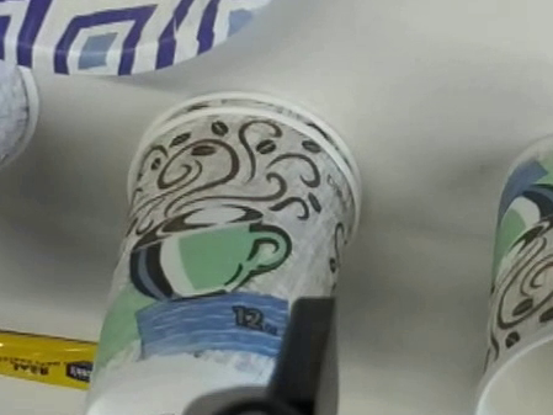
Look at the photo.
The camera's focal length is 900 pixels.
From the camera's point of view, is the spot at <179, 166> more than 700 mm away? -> No.
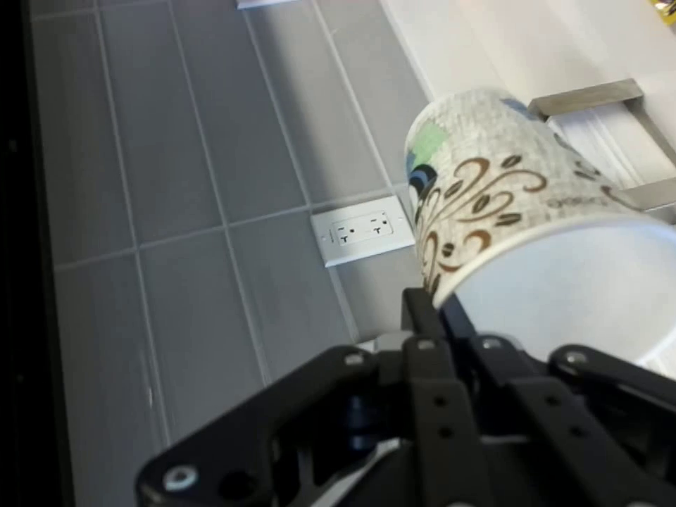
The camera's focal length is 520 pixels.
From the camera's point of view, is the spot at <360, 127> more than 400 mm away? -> Yes.
